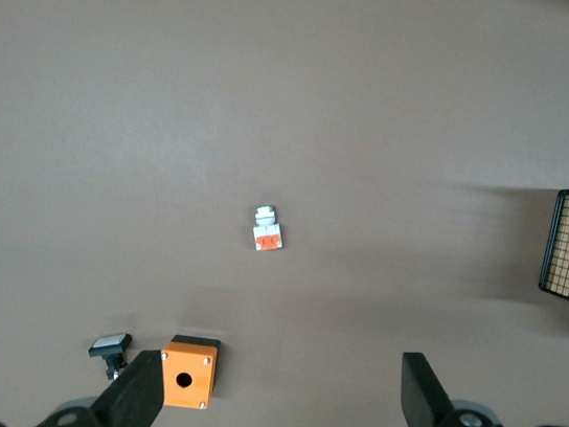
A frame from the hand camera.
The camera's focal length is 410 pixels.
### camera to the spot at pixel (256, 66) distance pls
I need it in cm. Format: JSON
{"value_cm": 59.7}

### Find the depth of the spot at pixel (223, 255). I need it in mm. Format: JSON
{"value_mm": 611}

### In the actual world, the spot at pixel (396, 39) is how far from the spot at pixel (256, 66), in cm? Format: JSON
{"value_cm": 21.0}

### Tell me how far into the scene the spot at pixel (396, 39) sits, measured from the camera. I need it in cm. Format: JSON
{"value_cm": 59.1}

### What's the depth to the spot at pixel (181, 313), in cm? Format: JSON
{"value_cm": 61.7}

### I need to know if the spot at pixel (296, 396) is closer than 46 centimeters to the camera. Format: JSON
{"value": false}

